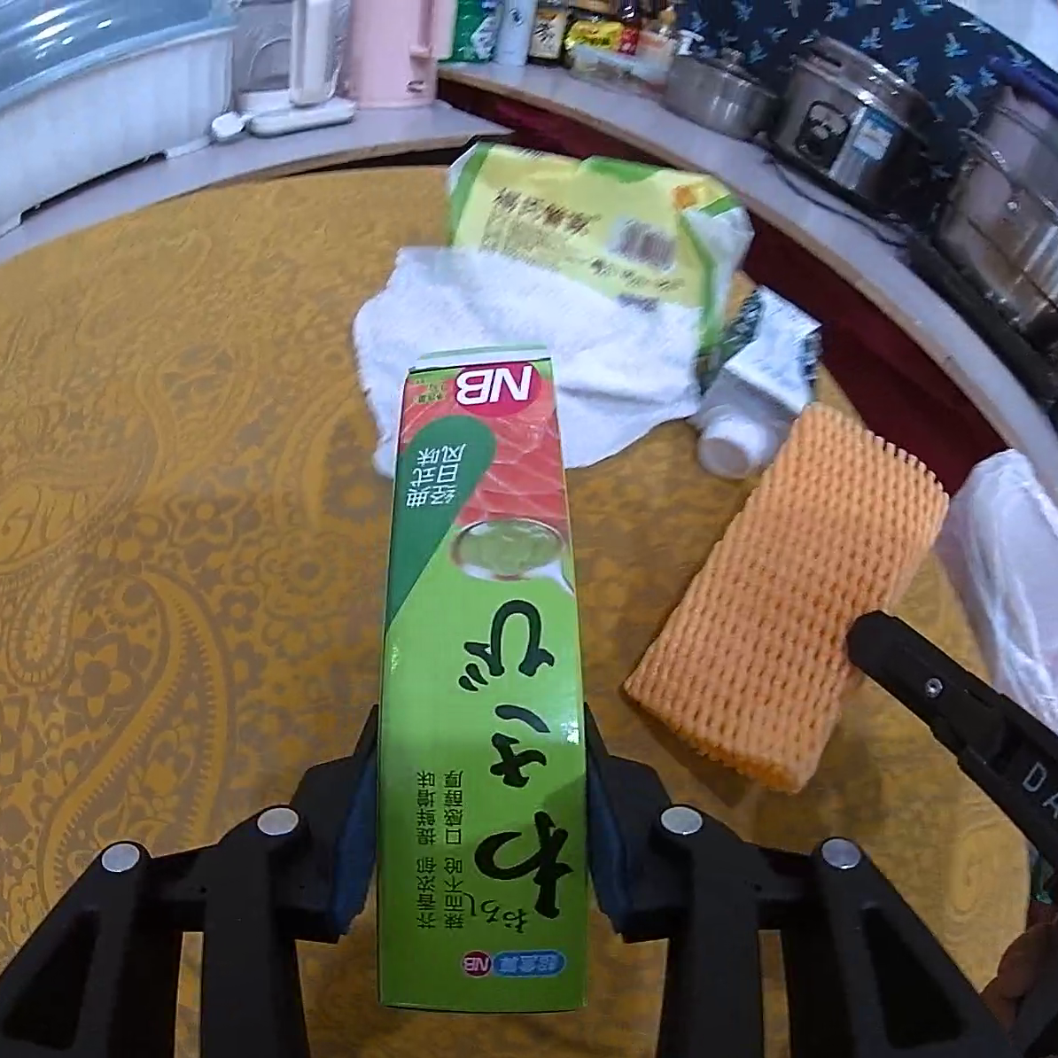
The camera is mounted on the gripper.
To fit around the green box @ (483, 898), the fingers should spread 3.8 centimeters.
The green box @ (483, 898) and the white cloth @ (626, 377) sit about 21.0 centimeters from each other.
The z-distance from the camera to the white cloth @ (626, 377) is 22.3 centimeters.
